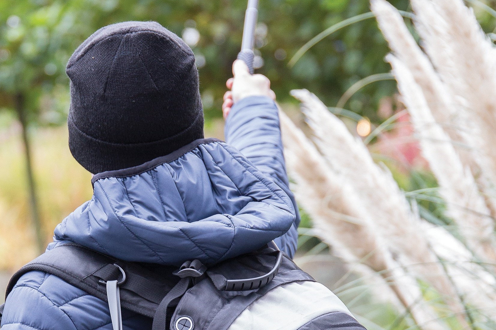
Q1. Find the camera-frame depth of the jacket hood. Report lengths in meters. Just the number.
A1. 1.46

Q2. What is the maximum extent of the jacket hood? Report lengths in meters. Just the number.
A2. 0.30

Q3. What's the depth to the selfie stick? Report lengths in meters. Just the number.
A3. 1.95

